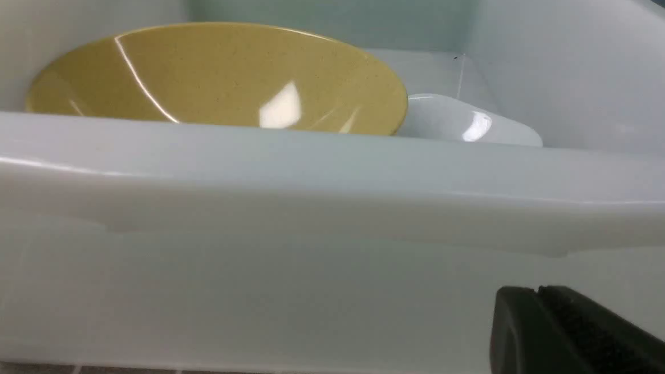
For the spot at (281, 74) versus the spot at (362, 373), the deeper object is the spot at (281, 74).
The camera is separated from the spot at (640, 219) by 12.9 cm.
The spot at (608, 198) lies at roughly 12.9 cm from the camera.
